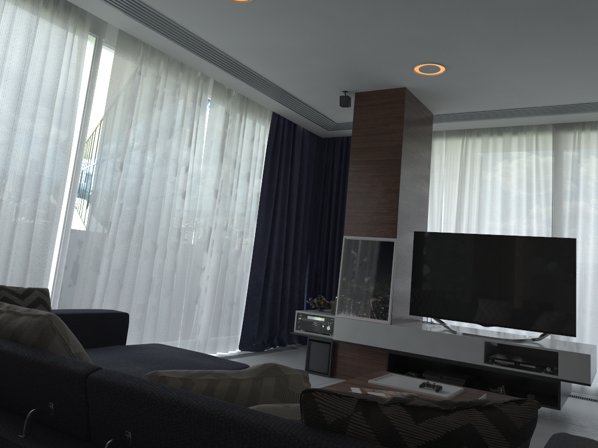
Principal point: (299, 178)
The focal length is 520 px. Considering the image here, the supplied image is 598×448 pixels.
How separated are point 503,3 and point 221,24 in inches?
74.3

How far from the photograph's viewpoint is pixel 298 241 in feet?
20.0

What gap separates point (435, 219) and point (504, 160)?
97cm

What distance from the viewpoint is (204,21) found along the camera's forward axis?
3688 millimetres

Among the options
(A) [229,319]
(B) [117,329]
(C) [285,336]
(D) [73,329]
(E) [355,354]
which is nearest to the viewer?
(D) [73,329]

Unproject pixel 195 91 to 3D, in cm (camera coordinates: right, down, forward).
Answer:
(-94, -79, 467)

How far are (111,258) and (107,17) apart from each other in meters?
1.79

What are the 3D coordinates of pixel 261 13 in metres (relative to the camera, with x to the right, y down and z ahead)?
(-0.26, -1.12, 3.50)

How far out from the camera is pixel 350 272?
4.48m

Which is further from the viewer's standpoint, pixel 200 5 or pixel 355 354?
pixel 355 354

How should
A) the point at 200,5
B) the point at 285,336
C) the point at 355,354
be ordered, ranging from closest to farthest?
the point at 200,5
the point at 355,354
the point at 285,336

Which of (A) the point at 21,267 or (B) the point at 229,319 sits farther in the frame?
(B) the point at 229,319

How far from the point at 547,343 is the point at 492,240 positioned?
855mm

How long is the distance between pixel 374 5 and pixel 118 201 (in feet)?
7.82

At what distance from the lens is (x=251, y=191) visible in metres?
5.41

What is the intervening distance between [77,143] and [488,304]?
3355 mm

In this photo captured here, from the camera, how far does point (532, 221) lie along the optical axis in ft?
17.0

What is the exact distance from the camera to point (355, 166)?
468 cm

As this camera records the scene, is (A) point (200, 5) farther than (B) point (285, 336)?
No

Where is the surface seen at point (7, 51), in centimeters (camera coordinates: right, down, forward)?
(-188, -82, 333)

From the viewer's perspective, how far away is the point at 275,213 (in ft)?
18.8

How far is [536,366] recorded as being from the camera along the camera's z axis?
3.57 metres

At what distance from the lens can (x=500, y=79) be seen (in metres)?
4.20
